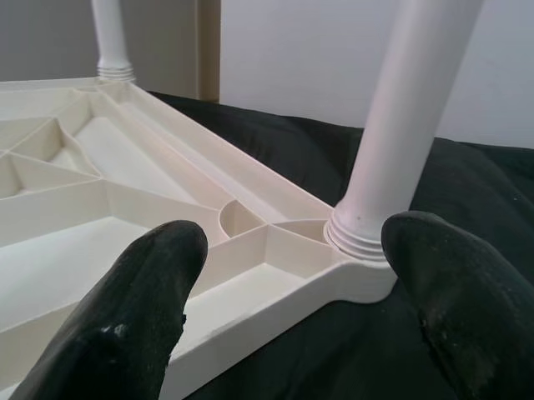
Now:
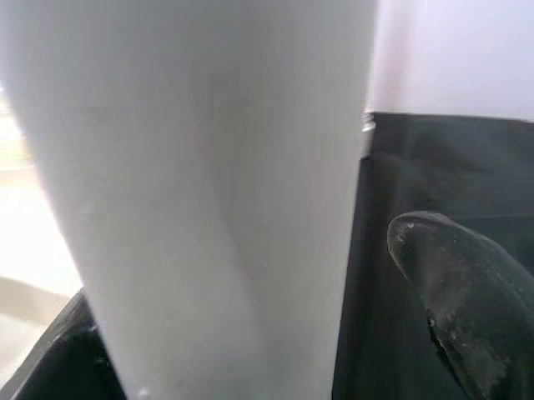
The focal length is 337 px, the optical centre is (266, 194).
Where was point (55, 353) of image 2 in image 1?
on the gripper
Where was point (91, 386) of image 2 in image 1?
on the gripper
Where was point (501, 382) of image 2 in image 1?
on the gripper
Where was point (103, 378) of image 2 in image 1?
on the gripper
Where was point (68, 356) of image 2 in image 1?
on the gripper
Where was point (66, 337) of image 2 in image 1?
on the gripper
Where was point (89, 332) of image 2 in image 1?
on the gripper
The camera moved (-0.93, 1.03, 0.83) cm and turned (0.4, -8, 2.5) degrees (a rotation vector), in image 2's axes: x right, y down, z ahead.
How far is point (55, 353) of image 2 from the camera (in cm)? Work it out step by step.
In image 1: it moves with the camera, so can't triangulate
Depth ≈ 5.9 cm
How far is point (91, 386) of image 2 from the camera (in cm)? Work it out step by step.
In image 1: it moves with the camera, so can't triangulate
Depth ≈ 6.5 cm
